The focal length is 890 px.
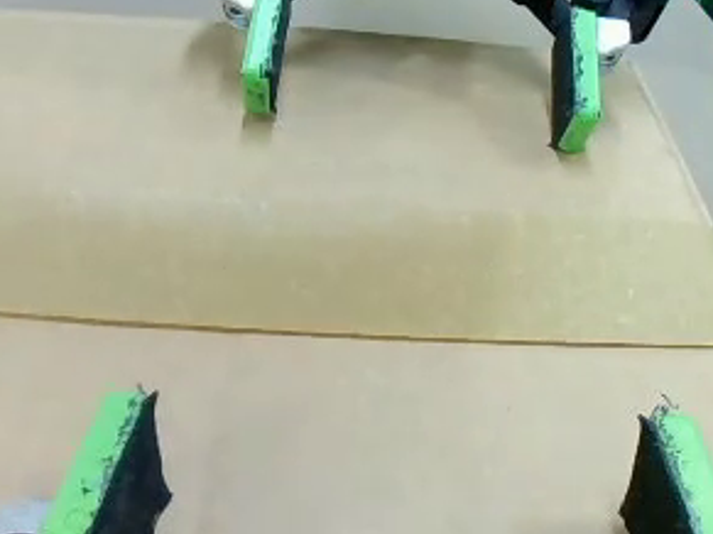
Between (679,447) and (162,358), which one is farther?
(162,358)

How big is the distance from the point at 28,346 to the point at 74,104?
0.311 ft

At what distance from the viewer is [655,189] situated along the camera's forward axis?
0.23 m

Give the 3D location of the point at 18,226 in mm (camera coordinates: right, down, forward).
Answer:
(-81, -9, 202)

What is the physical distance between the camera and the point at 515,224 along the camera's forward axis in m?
0.21

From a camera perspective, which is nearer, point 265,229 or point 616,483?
point 616,483

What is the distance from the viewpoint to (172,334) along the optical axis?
0.591 ft

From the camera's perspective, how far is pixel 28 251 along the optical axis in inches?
7.69

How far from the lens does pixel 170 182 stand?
0.717ft

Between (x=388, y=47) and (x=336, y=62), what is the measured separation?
22 mm

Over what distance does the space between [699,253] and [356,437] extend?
0.10 metres

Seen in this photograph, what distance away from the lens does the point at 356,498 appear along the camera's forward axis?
15.1 cm

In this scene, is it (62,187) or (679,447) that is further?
(62,187)

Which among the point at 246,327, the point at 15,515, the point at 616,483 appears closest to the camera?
the point at 15,515

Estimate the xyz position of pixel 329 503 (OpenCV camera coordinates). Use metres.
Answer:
(-0.005, 0.041, 0.150)

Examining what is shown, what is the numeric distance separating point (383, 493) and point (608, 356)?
6.1 cm

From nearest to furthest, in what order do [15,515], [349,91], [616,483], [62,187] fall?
[15,515] → [616,483] → [62,187] → [349,91]

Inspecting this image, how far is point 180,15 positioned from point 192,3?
0.02 metres

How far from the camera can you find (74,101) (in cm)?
24.5

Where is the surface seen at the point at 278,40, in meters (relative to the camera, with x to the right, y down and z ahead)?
(-0.022, -0.062, 0.238)

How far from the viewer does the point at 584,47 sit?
242 mm

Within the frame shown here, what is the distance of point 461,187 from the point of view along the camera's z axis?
22.5 centimetres

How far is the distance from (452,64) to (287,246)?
10.9 cm
